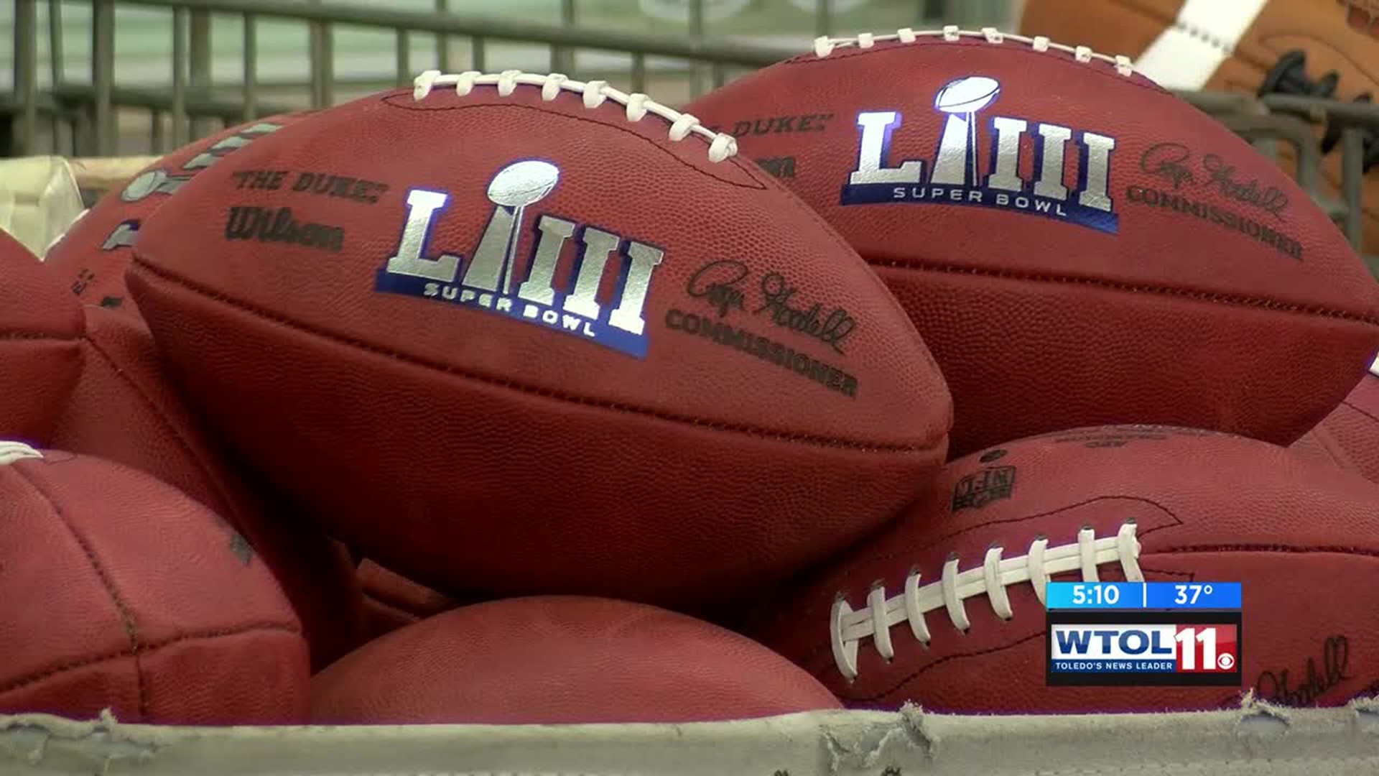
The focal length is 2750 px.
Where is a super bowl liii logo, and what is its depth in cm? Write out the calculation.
Position in the image: (542, 264)
Edges: (401, 233), (647, 292)
Size in the image = sqrt((647 - 401)^2 + (292 - 233)^2) = 253 px
Actual size: about 8.2 cm
Depth = focal length * actual size / size in the image = 2750 * 8.2 / 253 = 89.1 cm
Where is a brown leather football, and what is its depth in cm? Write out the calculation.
Position in the image: (542, 343)
Edges: (139, 243), (945, 442)
Size in the image = sqrt((945 - 139)^2 + (442 - 243)^2) = 830 px
Actual size: about 27.5 cm
Depth = focal length * actual size / size in the image = 2750 * 27.5 / 830 = 91.1 cm
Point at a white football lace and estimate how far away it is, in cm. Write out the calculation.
Position in the image: (589, 98)
Edges: (426, 70), (735, 140)
Size in the image = sqrt((735 - 426)^2 + (140 - 70)^2) = 317 px
Actual size: about 11.2 cm
Depth = focal length * actual size / size in the image = 2750 * 11.2 / 317 = 97.2 cm
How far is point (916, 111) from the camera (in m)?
1.01
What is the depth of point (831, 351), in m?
0.92
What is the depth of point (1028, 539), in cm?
93.0
